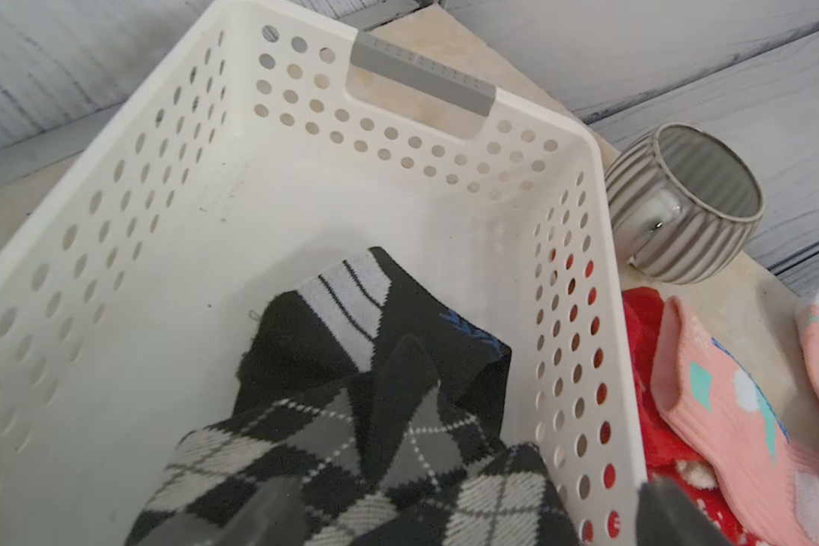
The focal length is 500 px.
- Would you say the black-and-grey argyle sock at pixel 381,454 or the white perforated plastic basket at pixel 214,57 is closer to the gripper's fingertips?
A: the white perforated plastic basket
B: the black-and-grey argyle sock
- B
- gripper needs to avoid the pale striped cuff at pixel 356,283 — move left or right?
A: right
B: left
- A
- Regarding the picture, is the black-and-grey argyle sock at pixel 381,454 down or up from the pale striped cuff at pixel 356,283?
A: up
B: down
- B
- Is a 0.23 meters forward movement of the gripper going to overshoot the pale striped cuff at pixel 356,283 with the fingertips?
A: No
B: Yes
- B
